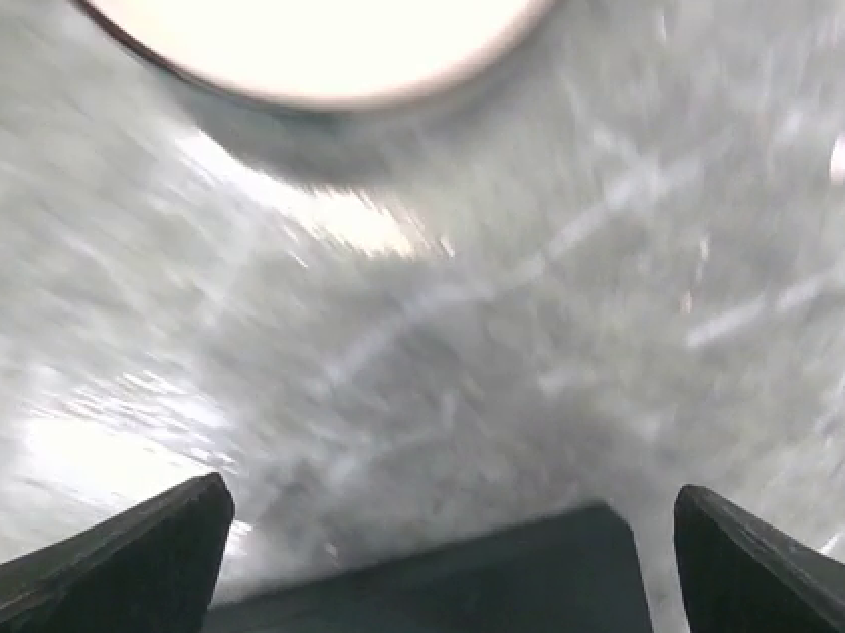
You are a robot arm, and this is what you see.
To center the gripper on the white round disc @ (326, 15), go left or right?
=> Left, no doubt.
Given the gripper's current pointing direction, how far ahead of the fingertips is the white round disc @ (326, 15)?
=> Something like 0.116 meters.
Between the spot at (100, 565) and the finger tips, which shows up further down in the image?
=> The spot at (100, 565) is further down in the image.
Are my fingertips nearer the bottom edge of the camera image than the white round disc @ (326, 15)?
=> Yes.
